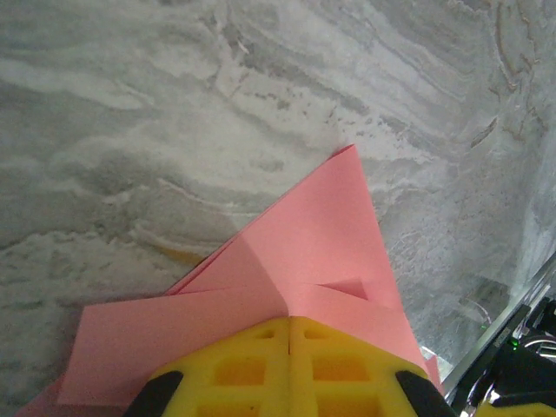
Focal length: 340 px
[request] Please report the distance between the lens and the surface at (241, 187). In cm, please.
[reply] 7
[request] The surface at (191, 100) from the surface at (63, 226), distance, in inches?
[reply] 1
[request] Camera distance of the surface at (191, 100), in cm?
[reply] 5
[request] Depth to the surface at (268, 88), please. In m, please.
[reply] 0.06
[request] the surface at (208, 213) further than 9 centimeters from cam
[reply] no
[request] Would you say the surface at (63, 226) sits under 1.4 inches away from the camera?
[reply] no
